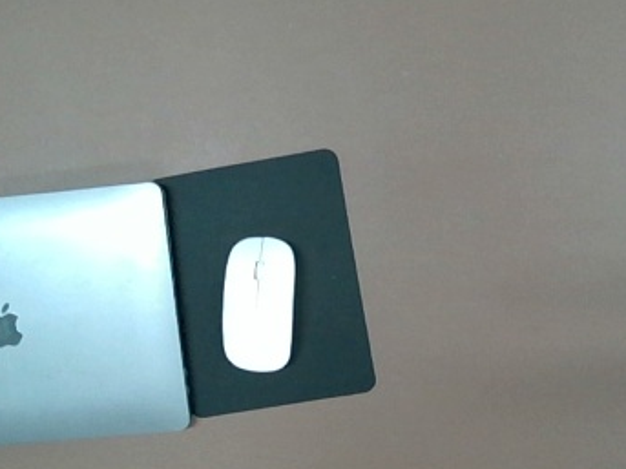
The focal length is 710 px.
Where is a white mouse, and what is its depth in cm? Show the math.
Location: (261, 263)
Opposite edges: (256, 371), (260, 238)
Apparent span = √((260 - 256)² + (371 - 238)²) = 133 px
Real span ≈ 11.2 cm
Depth = focal length × real span / apparent span = 710 × 11.2 / 133 = 59.8 cm
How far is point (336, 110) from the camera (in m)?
0.59
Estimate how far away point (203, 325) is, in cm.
60.7
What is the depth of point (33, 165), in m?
0.60
